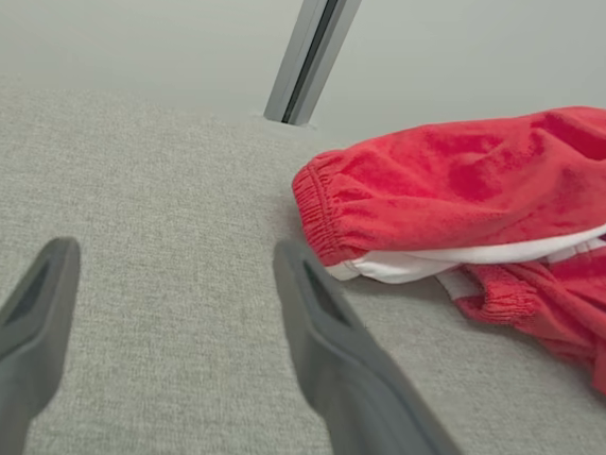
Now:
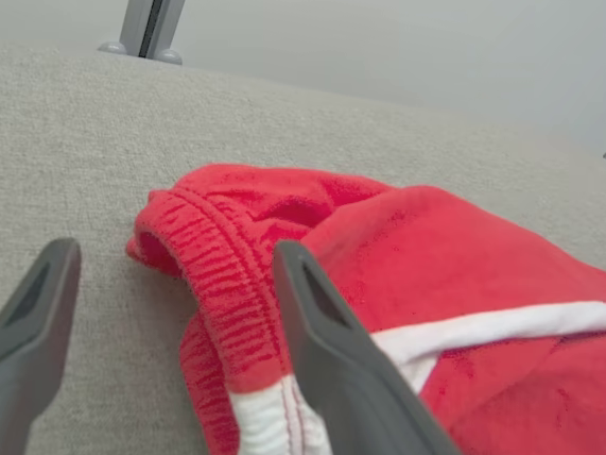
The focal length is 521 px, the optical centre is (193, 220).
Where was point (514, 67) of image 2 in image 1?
out of view
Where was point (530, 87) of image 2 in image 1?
out of view
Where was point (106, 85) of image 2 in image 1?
[275, 145]
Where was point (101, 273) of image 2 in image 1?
hidden
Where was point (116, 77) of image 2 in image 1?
[281, 139]
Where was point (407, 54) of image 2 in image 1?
hidden
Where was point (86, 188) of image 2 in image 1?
[270, 217]
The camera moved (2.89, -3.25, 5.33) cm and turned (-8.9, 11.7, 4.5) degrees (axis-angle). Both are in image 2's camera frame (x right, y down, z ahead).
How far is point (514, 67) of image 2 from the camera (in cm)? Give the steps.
Same point in image 1: out of view, so can't triangulate
Estimated depth ≈ 83.9 cm
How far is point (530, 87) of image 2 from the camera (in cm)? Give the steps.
Same point in image 1: out of view, so can't triangulate
Estimated depth ≈ 88.2 cm
